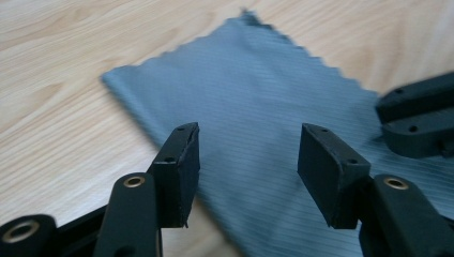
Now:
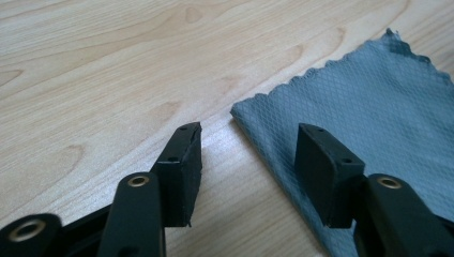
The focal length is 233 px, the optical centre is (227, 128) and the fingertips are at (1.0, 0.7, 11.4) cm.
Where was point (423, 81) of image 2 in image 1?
[271, 44]
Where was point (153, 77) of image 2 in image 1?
[40, 66]
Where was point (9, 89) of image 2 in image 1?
out of view
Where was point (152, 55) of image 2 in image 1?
[40, 49]
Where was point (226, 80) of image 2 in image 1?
[106, 62]
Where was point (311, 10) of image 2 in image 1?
[187, 1]
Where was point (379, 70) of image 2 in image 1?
[237, 39]
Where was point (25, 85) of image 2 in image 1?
out of view
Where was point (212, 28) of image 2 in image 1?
[98, 23]
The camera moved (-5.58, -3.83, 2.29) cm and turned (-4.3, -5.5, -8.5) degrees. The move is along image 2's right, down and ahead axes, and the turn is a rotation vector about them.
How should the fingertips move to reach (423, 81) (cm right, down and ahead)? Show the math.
In image 1: (271, 44)
Lens distortion: small
Corrected for the turn = (271, 44) rotated by (4.3, 5.5, 8.5) degrees = (310, 31)
Disparity in x = 310 − 423 = -113 px
Pixels from centre = 310 − 227 = 83 px
Depth = (focal length × move right − pixels from centre × move ahead) ÷ disparity = (233 × (-5.58) − 83 × 2.29) ÷ (-113) = (-1300.14 − 190.07) ÷ (-113) = -1490.21 ÷ (-113) = 13.2 cm
Right of the camera = (x − centre x) × depth ÷ focal length = (423 − 227) × 13.2 ÷ 233 = 11.1 cm
Down from the camera = (y − centre y) × depth ÷ focal length = (81 − 128) × 13.2 ÷ 233 = -2.7 cm
Offset = (right, down, depth) − fingertips = (11.1, -2.7, 13.2) − (1.0, 0.7, 11.4) = (10.1, -3.4, 1.8) cm
Between the fingers? no
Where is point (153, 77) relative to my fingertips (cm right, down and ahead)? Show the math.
In image 1: (40, 66)
Lens distortion: small
Corrected for the turn = (40, 66) rotated by (4.3, 5.5, 8.5) degrees = (82, 27)
Disparity in x = 82 − 153 = -71 px
Pixels from centre = 82 − 227 = -145 px
Depth = (focal length × move right − pixels from centre × move ahead) ÷ disparity = (233 × (-5.58) − (-145) × 2.29) ÷ (-71) = (-1300.14 − (-332.05)) ÷ (-71) = -968.09 ÷ (-71) = 13.6 cm
Right of the camera = (x − centre x) × depth ÷ focal length = (153 − 227) × 13.6 ÷ 233 = -4.3 cm
Down from the camera = (y − centre y) × depth ÷ focal length = (77 − 128) × 13.6 ÷ 233 = -3.0 cm
Offset = (right, down, depth) − fingertips = (-4.3, -3.0, 13.6) − (1.0, 0.7, 11.4) = (-5.3, -3.7, 2.2) cm
Between the fingers? no
